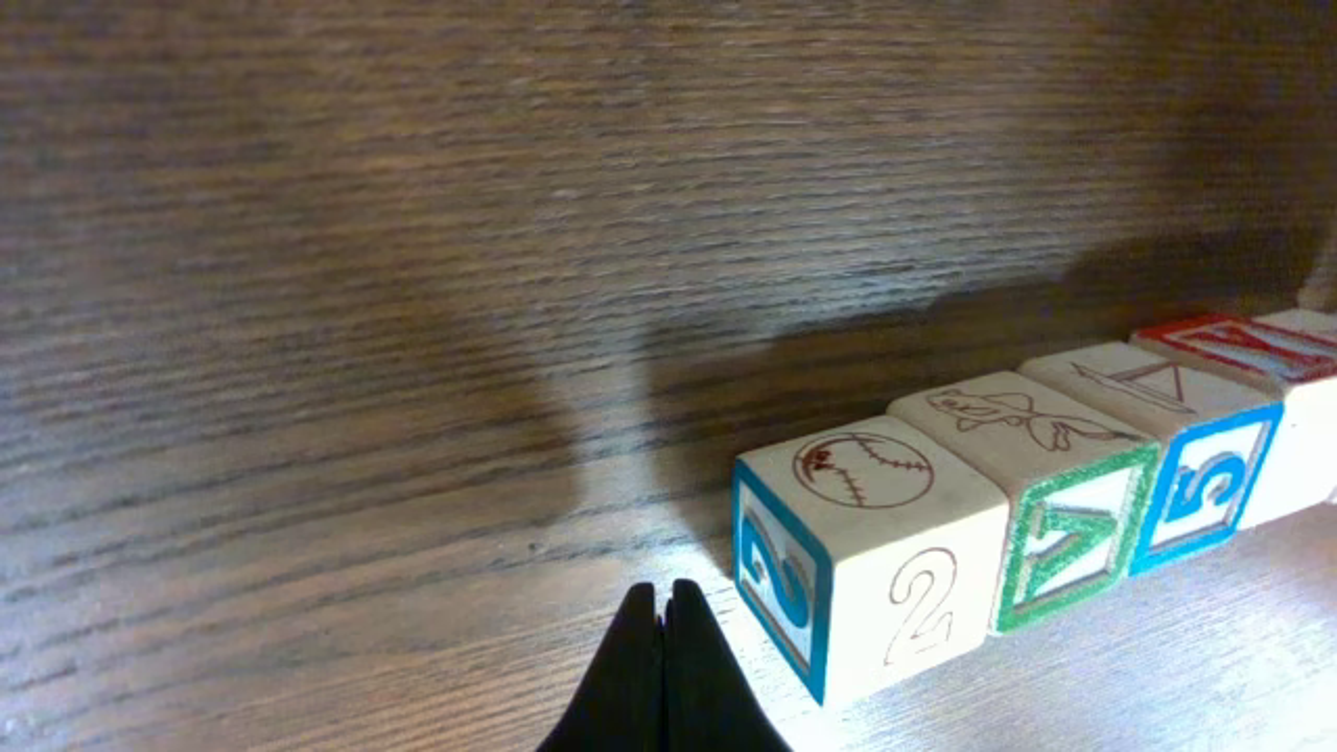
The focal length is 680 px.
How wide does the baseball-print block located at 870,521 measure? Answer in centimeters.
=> 4.3 cm
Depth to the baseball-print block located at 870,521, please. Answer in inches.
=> 3.6 in
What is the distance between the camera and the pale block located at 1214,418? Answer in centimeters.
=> 10.7 cm
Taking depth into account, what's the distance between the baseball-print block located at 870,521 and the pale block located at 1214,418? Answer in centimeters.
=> 6.3 cm
